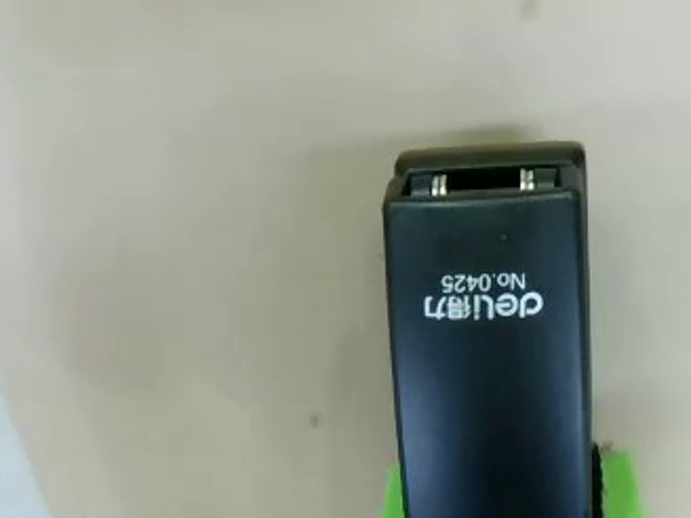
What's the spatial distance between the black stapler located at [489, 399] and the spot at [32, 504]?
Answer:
Close to 133.1 centimeters.
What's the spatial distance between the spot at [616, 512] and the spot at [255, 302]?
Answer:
Close to 8.6 centimeters.
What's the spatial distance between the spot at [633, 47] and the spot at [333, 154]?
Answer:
Close to 6.3 centimeters.
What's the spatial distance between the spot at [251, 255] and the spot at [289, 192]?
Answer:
Close to 1.6 centimeters.
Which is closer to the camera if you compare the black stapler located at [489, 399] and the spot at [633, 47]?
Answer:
Should be the black stapler located at [489, 399].
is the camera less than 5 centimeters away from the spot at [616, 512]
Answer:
nope
